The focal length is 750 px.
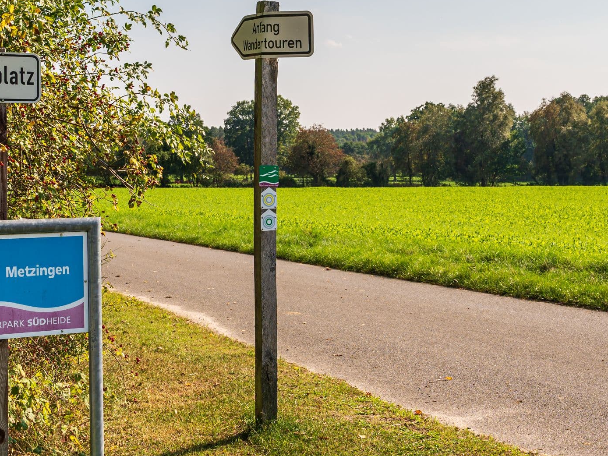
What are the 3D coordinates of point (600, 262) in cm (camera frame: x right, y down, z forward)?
(497, 57, 1251)

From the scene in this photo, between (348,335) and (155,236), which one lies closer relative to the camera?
(348,335)

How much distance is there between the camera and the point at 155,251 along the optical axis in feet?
59.8

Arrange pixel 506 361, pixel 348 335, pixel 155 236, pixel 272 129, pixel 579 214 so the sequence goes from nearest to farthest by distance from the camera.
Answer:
pixel 272 129, pixel 506 361, pixel 348 335, pixel 155 236, pixel 579 214

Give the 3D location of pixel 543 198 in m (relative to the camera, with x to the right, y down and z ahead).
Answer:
(15.16, -1.88, 47.01)

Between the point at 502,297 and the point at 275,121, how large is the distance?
6.53 meters

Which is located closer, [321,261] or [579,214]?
[321,261]

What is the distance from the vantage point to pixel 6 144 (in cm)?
435

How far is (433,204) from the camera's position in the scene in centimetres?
4094

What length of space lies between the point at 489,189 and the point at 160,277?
199 feet

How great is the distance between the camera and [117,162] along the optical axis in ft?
17.7

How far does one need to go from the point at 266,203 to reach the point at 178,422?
185cm

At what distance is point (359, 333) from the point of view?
29.5ft

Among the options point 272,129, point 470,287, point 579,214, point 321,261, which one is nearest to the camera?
point 272,129

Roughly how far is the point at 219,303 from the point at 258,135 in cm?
558

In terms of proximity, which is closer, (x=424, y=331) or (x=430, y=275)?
(x=424, y=331)

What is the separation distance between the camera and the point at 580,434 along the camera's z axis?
18.3 feet

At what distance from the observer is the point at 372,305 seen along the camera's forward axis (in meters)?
10.7

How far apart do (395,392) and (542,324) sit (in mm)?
3294

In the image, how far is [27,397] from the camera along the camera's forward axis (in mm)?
4661

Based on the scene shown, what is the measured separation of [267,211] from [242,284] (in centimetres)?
719

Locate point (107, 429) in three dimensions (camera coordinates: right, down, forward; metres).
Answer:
(-1.49, 1.52, 5.81)

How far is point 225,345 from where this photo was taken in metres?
8.27
